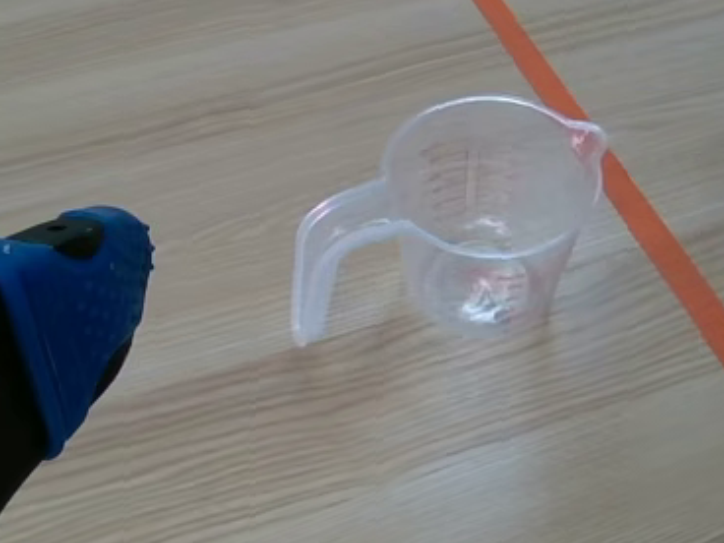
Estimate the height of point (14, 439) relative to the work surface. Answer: 9.6 inches.
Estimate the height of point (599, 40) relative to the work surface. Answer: 0.0 inches.
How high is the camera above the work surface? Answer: 12.8 inches.
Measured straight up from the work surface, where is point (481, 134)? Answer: 2.7 inches.
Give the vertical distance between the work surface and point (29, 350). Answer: 9.8 inches.
